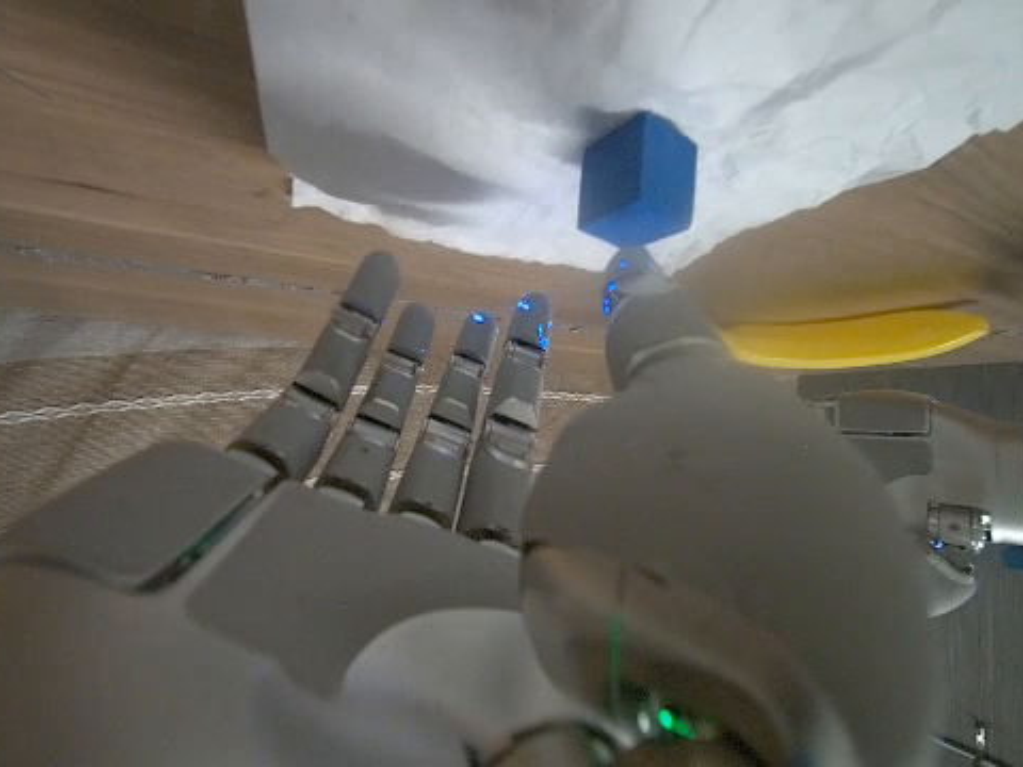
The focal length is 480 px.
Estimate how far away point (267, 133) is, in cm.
13.3
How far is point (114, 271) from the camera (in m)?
0.32
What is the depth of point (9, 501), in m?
0.48
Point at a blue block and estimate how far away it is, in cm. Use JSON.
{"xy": [636, 199], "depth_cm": 13.5}
